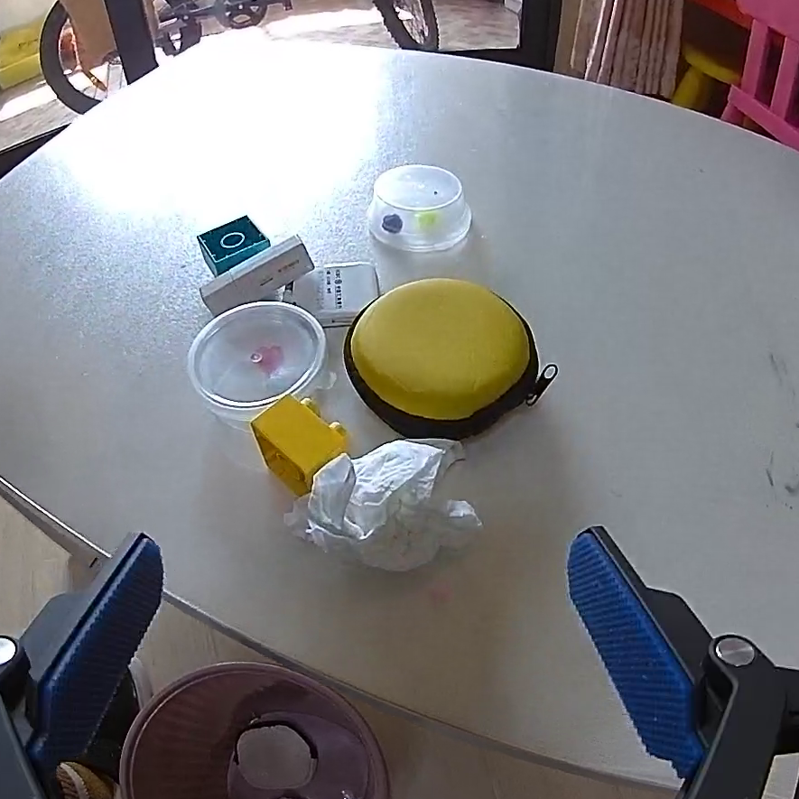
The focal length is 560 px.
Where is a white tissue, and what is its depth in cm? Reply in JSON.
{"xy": [374, 507], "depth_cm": 17.3}
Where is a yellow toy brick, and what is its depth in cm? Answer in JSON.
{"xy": [299, 442], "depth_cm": 19.3}
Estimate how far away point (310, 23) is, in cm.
193.3
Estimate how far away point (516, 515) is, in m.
0.204
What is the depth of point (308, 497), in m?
0.193
